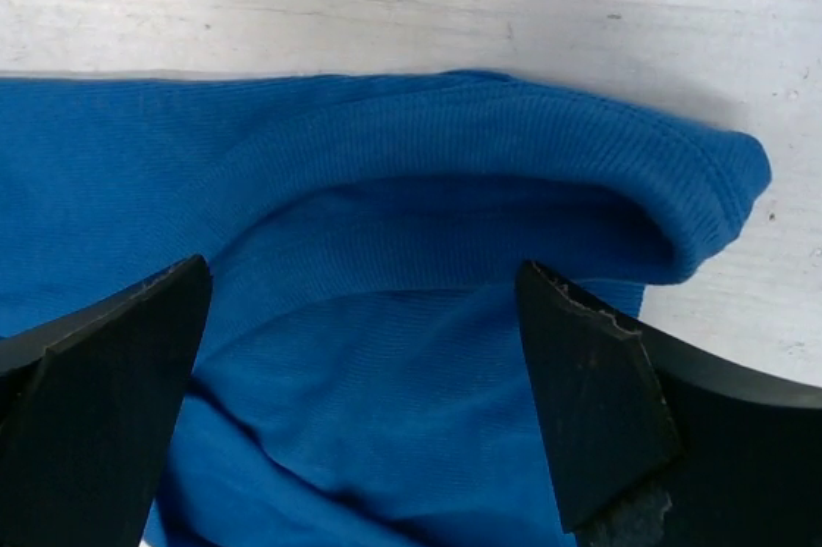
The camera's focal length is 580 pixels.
How far to go forward till I'm level with the blue cloth located at column 363, row 213? Reply in plain English. Ignoring sideways offset, the blue cloth located at column 363, row 213 is ahead of the fingertips along the gripper's pointing direction by 2.8 centimetres.
